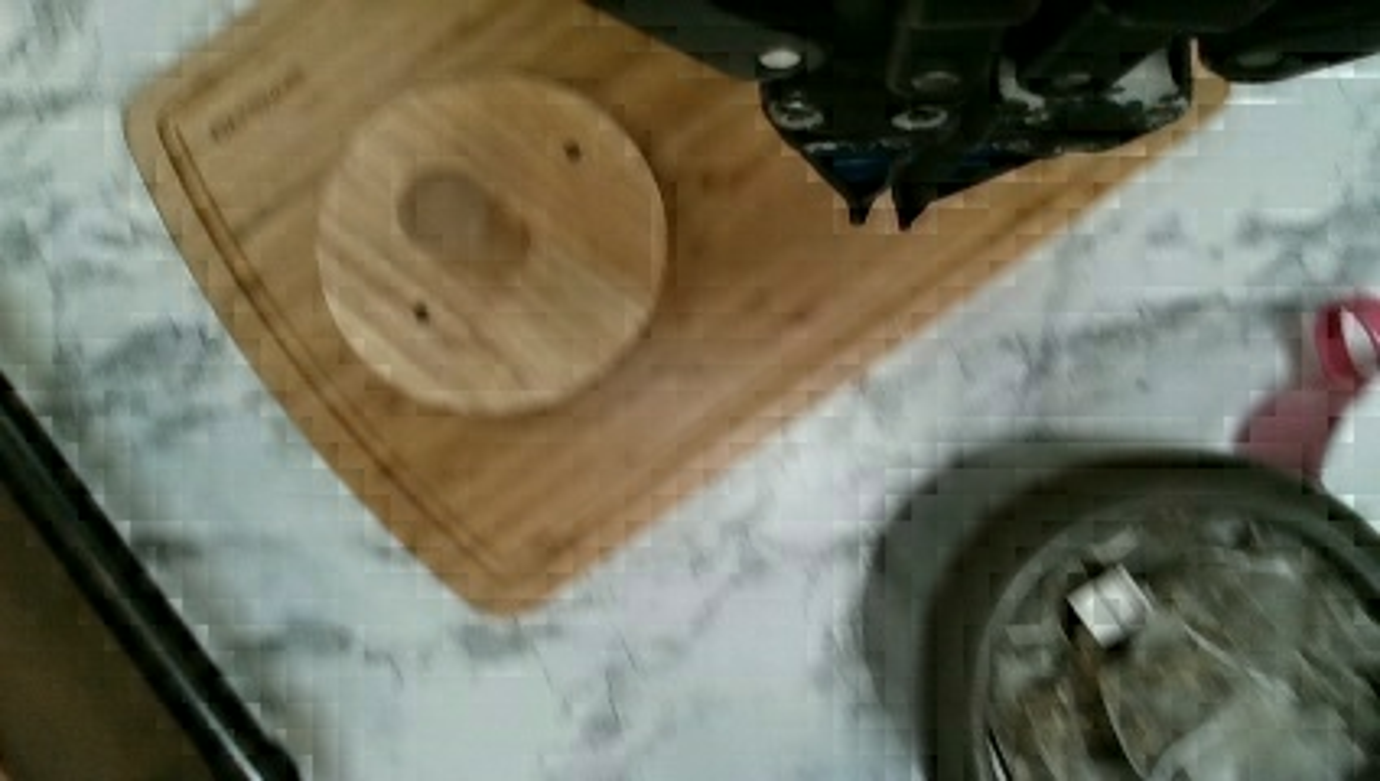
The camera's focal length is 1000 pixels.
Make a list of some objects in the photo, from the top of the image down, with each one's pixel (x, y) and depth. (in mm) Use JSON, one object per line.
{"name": "round wooden lid", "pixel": [493, 245], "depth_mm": 369}
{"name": "wooden cutting board", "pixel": [772, 301], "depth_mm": 430}
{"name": "red ribbon", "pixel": [1290, 431], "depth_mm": 403}
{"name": "dark round pot", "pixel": [974, 545], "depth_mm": 317}

